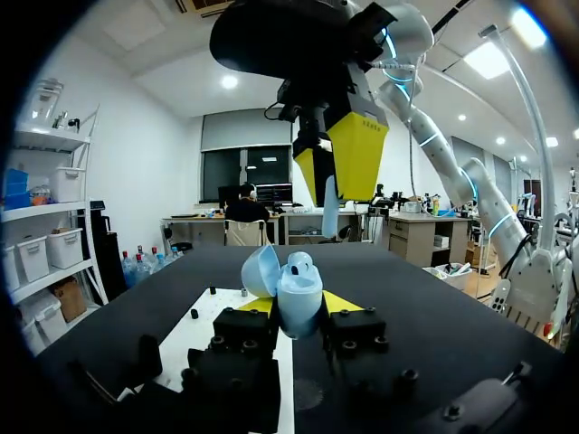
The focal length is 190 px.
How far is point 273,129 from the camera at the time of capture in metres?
2.83

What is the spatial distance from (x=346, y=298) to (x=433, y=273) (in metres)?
1.61

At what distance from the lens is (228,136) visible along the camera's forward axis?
283.4 centimetres

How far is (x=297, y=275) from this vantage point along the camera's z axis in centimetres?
10.4

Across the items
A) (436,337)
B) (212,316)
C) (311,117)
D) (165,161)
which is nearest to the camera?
(311,117)

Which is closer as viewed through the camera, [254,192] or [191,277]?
[191,277]

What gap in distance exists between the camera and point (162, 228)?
7.079ft

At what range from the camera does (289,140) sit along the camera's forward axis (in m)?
2.86

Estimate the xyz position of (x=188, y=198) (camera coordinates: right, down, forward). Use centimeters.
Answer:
(-184.1, -37.6, 280.4)

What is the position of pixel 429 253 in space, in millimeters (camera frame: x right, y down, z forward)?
(1323, 332, 1581)

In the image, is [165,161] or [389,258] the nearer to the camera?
[389,258]

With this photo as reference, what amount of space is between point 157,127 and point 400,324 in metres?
3.04

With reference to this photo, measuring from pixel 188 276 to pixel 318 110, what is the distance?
425 millimetres

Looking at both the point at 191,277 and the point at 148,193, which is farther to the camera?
the point at 148,193

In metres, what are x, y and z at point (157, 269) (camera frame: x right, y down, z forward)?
(-1.203, 0.420, 1.266)

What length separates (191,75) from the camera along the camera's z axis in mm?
1479

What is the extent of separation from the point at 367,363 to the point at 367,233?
2.54m

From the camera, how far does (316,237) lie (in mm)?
2549

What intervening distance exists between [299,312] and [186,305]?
10.44 inches

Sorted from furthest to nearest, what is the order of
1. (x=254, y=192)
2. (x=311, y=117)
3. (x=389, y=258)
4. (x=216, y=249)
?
(x=254, y=192) > (x=216, y=249) > (x=389, y=258) > (x=311, y=117)

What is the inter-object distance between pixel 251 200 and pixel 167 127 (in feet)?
6.35

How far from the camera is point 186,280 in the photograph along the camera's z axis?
352mm

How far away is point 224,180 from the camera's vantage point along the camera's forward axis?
2988 millimetres
